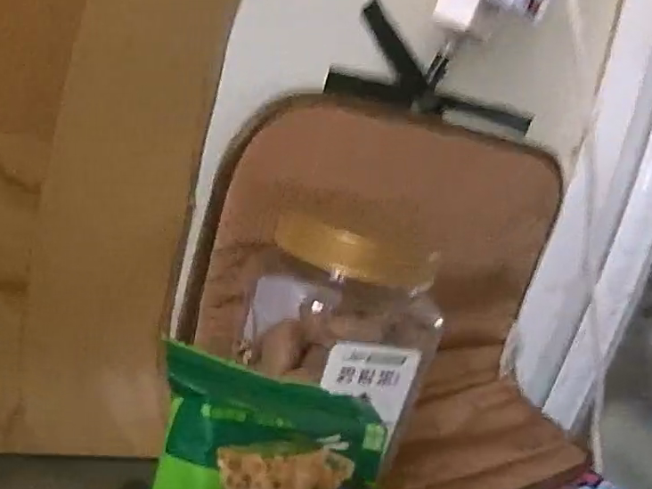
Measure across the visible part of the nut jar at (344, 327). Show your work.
Physical size ≈ 10.8 cm
Edges: (250, 287), (428, 363)
Apparent size = √((428 − 250)² + (363 − 287)²) = 194 px
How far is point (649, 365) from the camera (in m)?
0.581
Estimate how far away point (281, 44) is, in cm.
35.1
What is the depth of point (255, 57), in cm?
34.6
